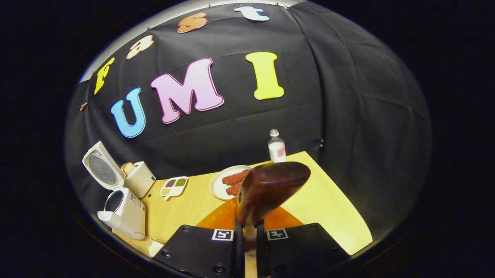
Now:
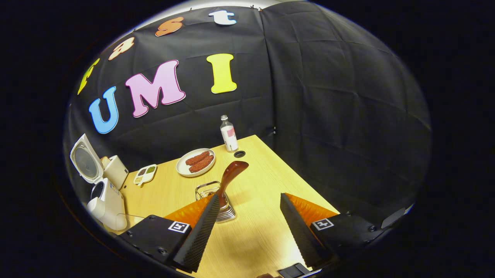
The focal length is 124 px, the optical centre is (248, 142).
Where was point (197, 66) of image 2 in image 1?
[234, 66]
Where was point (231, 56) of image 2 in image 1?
[274, 55]
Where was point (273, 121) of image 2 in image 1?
[321, 132]
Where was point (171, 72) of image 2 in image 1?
[205, 72]
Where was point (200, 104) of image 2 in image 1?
[242, 111]
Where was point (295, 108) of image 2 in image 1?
[348, 120]
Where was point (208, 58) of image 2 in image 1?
[247, 57]
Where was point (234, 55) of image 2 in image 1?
[278, 54]
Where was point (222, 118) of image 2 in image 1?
[272, 133]
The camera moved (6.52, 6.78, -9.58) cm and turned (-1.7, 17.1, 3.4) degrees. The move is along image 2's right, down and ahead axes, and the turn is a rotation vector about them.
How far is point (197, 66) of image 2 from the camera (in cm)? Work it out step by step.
Match in image 1: (234, 66)
Lens distortion: too large to triangulate
Estimated depth ~ 54.9 cm
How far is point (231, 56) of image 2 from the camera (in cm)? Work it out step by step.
Match in image 1: (274, 55)
Lens distortion: too large to triangulate
Estimated depth ~ 60.1 cm
